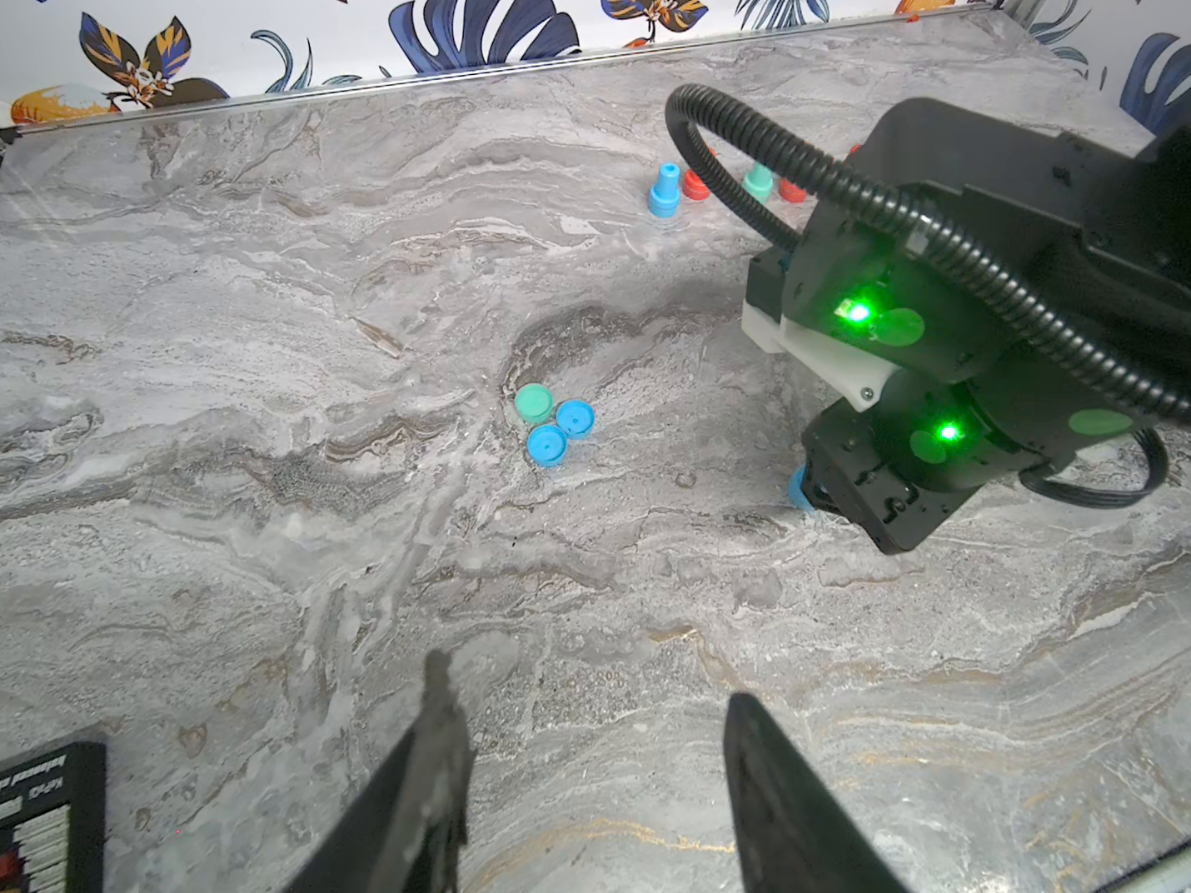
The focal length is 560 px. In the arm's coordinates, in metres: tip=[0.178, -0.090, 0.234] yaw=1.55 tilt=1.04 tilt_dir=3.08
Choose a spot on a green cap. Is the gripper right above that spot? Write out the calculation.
Green cap: pixel (532, 401)
Where the gripper would land: (564, 770)
Gap right in the image ≈ -0.028 m
Gap up in the image ≈ 0.205 m
Image right, in the arm's axes = (cos(yaw), sin(yaw)) = (cos(1.55), sin(1.55)) = (0.021, 1.000)
Image up, in the arm's axes = (-sin(yaw), cos(yaw)) = (-1.000, 0.021)
Move = gap right · image right + gap up · image up = -0.028 · (0.021, 1.000) + 0.205 · (-1.000, 0.021) = (-0.206, -0.024) m
Goal = tip + move = (0.178, -0.090) + (-0.206, -0.024) = (-0.028, -0.114) m
Distance to move = √((-0.206)² + (-0.024)²) = 0.207 m
Lined up (within 0.02 m)? 0.207 ≥ 0.02, so no
